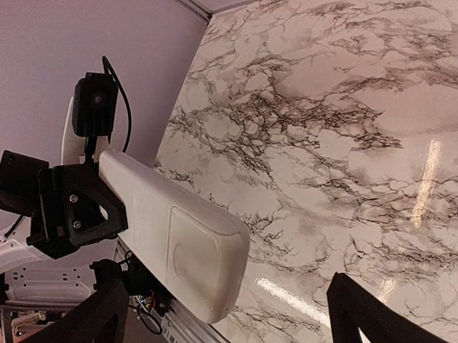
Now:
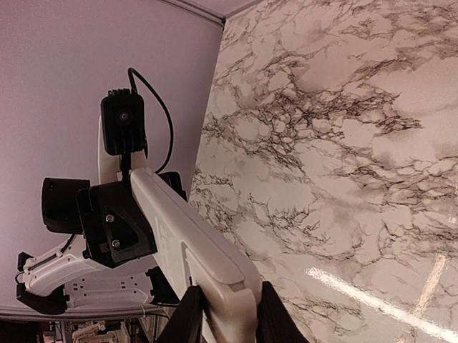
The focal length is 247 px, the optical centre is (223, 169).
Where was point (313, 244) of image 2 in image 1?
[274, 254]
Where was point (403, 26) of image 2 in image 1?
[395, 47]
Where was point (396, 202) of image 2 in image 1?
[367, 219]
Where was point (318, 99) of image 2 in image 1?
[297, 106]
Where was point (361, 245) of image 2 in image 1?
[326, 259]
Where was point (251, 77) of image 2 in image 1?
[229, 75]
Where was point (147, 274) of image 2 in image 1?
[91, 266]
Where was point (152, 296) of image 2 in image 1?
[95, 291]
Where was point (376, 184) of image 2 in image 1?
[347, 199]
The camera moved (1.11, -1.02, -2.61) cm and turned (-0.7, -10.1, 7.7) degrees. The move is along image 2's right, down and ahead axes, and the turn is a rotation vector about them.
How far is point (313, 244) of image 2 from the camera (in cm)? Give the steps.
Same point in image 1: (274, 254)
Lens distortion: too large to triangulate
Estimated depth ≈ 35.7 cm
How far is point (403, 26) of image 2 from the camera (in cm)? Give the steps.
Same point in image 1: (395, 47)
Lens distortion: too large to triangulate
Estimated depth ≈ 25.1 cm
